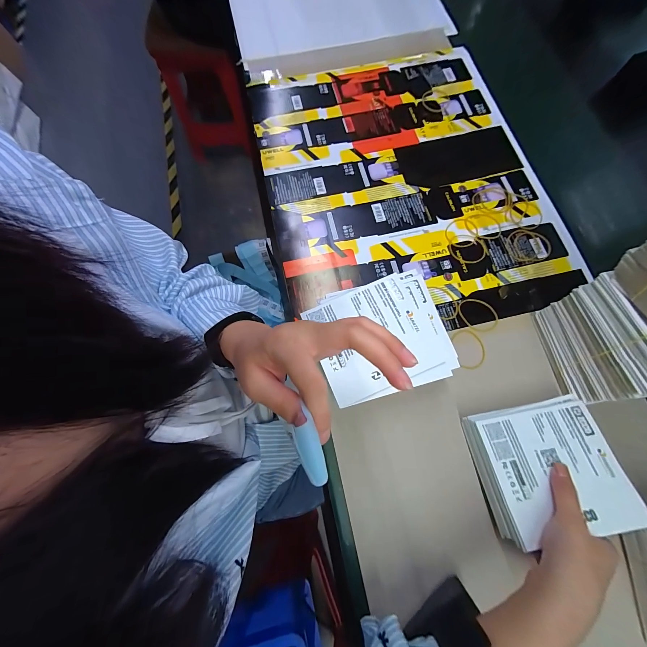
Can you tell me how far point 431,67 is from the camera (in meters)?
0.488

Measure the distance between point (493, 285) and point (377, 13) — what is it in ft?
2.553

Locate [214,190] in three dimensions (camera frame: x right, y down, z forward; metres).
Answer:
(-0.578, -0.704, 1.456)

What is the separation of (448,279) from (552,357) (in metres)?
0.152

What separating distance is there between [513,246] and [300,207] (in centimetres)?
30.7

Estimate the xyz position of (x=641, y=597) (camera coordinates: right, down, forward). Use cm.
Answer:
(31.0, 26.7, 26.8)

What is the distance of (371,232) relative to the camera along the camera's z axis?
0.395m

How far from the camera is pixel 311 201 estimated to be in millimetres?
412

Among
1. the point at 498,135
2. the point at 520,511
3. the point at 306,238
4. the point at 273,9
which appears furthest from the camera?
the point at 273,9

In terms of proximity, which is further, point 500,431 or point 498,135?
point 498,135

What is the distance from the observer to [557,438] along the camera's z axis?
283mm

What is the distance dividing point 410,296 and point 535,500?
0.229 metres

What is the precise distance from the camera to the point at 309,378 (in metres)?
0.157

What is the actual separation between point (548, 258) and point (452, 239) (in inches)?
5.11

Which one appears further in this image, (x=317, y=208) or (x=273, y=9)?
(x=273, y=9)

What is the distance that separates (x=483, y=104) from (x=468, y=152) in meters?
0.111

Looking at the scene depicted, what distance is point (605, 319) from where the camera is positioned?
0.887 feet

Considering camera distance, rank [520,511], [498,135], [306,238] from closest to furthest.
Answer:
[520,511], [306,238], [498,135]

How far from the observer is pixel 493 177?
0.416 m

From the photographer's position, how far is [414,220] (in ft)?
1.320

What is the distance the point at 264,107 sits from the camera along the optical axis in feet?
1.588

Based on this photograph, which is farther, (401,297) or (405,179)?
(405,179)

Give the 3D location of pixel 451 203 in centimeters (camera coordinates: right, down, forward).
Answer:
(19.1, -17.9, 40.9)
